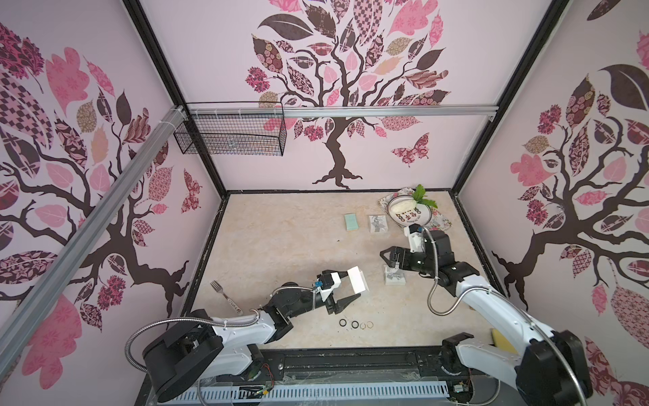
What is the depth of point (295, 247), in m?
1.029
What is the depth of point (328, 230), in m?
1.089
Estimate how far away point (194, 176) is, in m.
1.000
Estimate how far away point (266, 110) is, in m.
0.929
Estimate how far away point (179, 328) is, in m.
0.451
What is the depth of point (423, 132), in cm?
105.7
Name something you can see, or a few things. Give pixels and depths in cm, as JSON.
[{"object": "mint green box lid", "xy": [351, 223], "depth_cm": 107.4}, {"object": "clear plastic ring bag", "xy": [378, 224], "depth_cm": 105.6}, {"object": "black corner frame post", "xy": [495, 123], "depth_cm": 96.4}, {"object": "black base rail", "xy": [405, 364], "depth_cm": 76.3}, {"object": "black wire basket", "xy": [242, 128], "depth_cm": 96.9}, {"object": "white slotted cable duct", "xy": [231, 394], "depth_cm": 71.0}]
